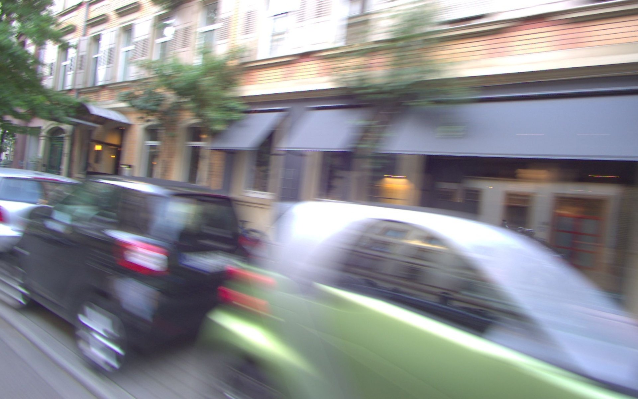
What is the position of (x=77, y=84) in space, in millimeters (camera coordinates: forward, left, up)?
(13258, 9813, 4812)

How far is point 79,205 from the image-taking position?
9.98ft

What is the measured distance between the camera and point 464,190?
627cm

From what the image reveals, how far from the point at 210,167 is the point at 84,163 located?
802 centimetres

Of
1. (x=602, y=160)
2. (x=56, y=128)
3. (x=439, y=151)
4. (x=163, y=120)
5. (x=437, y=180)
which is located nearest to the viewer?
(x=602, y=160)

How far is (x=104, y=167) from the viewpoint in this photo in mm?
12219

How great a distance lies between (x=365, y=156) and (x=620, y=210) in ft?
13.2

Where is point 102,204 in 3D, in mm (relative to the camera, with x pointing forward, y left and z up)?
(2866, 1907, 33)

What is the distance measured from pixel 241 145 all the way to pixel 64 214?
4053 mm

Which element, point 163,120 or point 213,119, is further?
point 163,120

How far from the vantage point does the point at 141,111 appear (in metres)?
9.94

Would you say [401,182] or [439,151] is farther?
[401,182]

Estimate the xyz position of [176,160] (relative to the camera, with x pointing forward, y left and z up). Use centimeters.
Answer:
(980, 430, 139)

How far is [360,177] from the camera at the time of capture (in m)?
6.66

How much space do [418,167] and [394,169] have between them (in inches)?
17.2

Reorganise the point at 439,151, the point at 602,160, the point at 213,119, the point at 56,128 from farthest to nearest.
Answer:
the point at 56,128 → the point at 213,119 → the point at 439,151 → the point at 602,160

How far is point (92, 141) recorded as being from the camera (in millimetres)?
11734

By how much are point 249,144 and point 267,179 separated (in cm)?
175

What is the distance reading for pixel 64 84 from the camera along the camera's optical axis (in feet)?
48.6

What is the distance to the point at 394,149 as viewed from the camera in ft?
17.2

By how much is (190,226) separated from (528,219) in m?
9.63

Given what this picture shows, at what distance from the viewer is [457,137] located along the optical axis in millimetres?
5086

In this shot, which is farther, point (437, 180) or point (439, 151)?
point (437, 180)
